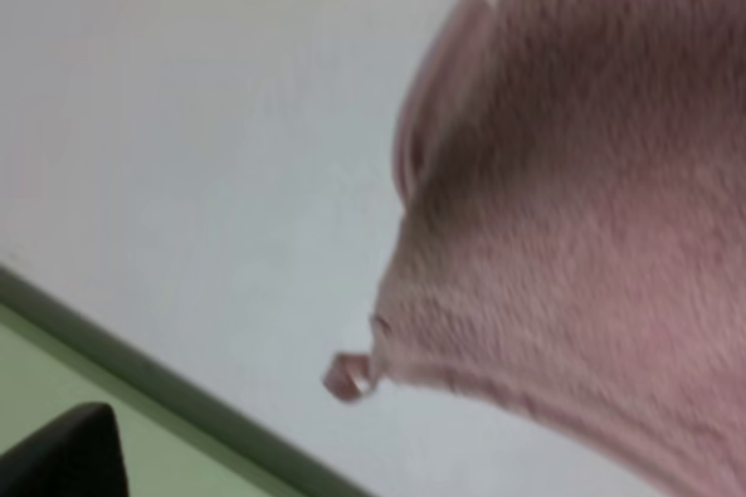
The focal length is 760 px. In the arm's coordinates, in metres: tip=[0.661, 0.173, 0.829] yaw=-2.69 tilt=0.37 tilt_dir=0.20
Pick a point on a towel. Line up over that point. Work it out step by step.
Towel: pixel (604, 209)
Going straight down, the gripper lands at: (528, 292)
Gap right in the image ≈ 0.017 m
Gap up in the image ≈ 0.024 m
Image right, in the arm's axes = (cos(yaw), sin(yaw)) = (cos(-2.69), sin(-2.69)) = (-0.900, -0.436)
Image up, in the arm's axes = (-sin(yaw), cos(yaw)) = (0.436, -0.900)
Move = gap right × image right + gap up × image up = 0.017 × (-0.900, -0.436) + 0.024 × (0.436, -0.900) = (-0.005, -0.029) m
Goal = tip + move = (0.661, 0.173) + (-0.005, -0.029) = (0.656, 0.144) m
Length of the move = √((-0.005)² + (-0.029)²) = 0.029 m
Lined up already (within 0.02 m)? 0.029 ≥ 0.02, so no
